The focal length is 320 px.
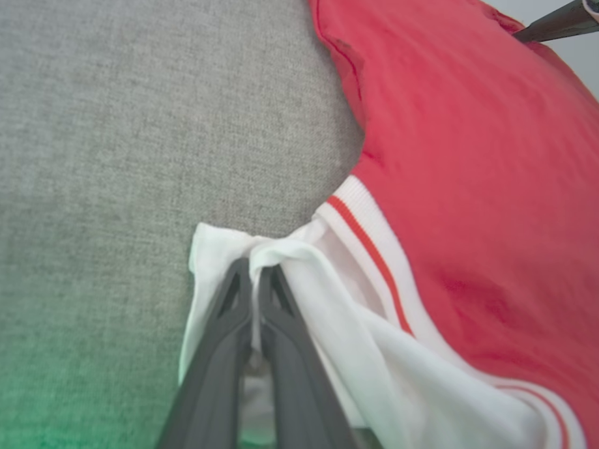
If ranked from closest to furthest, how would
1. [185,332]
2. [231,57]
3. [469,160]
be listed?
[185,332]
[231,57]
[469,160]

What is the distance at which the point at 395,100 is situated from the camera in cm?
12.9

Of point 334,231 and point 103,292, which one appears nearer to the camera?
point 103,292

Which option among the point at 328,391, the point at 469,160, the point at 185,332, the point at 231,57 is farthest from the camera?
the point at 469,160

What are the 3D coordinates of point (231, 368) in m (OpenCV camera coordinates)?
(-0.014, 0.029, 0.065)

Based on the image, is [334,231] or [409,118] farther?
[409,118]

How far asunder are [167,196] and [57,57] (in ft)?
0.188

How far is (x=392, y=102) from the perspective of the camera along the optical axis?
0.418 ft

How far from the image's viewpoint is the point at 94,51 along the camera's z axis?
0.093m

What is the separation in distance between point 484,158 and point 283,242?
0.103 metres

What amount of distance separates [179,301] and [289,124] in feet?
0.231

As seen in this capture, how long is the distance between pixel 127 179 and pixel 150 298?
1.36 inches

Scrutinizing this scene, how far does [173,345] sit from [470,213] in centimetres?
11.4

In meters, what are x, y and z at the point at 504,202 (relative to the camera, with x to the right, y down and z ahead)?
(0.083, -0.009, 0.140)

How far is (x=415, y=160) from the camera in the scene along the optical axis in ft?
0.403

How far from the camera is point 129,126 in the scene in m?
0.090

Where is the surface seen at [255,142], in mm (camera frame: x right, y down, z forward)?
(-15, -28, 106)

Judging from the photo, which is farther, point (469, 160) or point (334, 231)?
point (469, 160)

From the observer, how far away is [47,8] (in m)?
0.091

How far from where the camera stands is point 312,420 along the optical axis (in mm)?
57

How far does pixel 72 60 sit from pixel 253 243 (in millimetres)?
81

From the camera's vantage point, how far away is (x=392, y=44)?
5.56 inches

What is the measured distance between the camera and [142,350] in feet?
0.254
